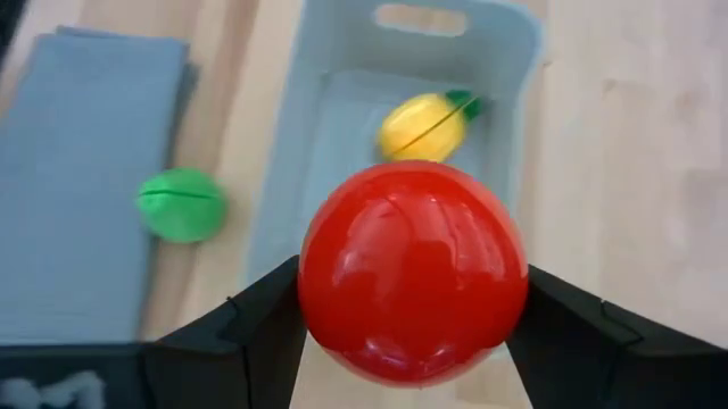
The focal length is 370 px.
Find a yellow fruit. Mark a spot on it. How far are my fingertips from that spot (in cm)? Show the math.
Where the fingertips would meet: at (400, 267), depth ≈ 10.9 cm
Yellow fruit: at (424, 126), depth ≈ 23.3 cm
Ahead = object depth − fingertip depth = 23.3 − 10.9 = 12.4 cm
Right of the fingertips ≈ 2.7 cm
Down from the fingertips ≈ -6.8 cm
Distance = √(ahead² + right² + down²) = √(12.4² + 2.7² + (-6.8)²) = 14.4 cm
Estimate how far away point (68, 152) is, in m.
0.258
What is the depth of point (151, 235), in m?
0.252
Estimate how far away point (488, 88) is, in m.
0.263
